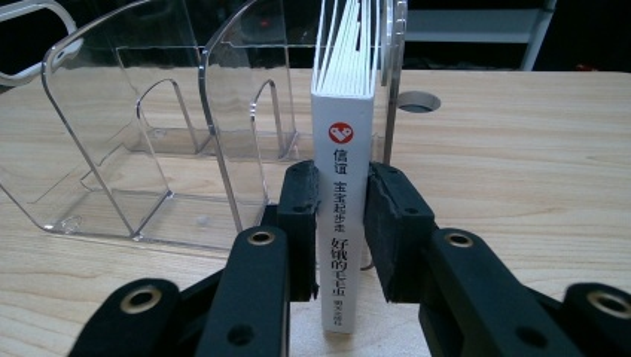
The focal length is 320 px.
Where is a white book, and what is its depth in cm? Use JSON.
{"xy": [344, 106], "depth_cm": 8.0}
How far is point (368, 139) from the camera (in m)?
0.09
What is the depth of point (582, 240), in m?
0.20
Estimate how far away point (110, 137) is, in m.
0.19
